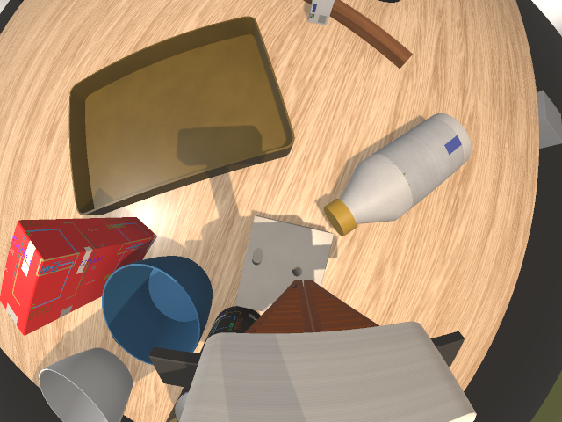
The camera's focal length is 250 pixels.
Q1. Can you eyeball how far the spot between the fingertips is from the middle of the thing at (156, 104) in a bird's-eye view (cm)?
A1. 18.8 centimetres

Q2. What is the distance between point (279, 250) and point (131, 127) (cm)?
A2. 20.2 centimetres

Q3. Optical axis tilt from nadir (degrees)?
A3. 3 deg

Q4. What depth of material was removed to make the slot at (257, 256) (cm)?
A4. 1.0 centimetres

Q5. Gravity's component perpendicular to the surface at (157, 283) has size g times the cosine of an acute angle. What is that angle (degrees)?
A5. 0 deg

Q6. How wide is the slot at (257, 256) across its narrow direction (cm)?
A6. 0.8 centimetres

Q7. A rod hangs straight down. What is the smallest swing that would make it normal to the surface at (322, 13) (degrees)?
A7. 90 deg

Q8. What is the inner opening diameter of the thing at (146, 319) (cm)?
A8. 8.1 centimetres

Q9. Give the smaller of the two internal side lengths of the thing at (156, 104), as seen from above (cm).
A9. 15.2 centimetres

